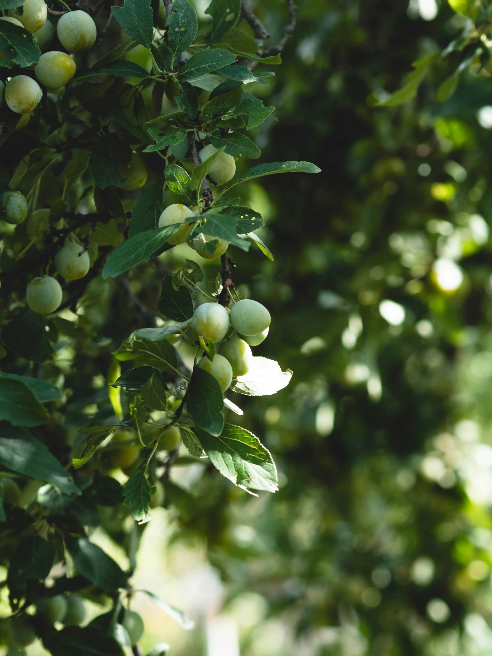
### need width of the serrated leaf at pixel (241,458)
3.1 centimetres

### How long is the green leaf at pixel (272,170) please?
6.1 centimetres

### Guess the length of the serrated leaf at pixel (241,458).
6.1 centimetres

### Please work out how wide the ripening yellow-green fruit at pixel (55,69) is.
2.6 centimetres

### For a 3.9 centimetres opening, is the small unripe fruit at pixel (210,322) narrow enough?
Yes

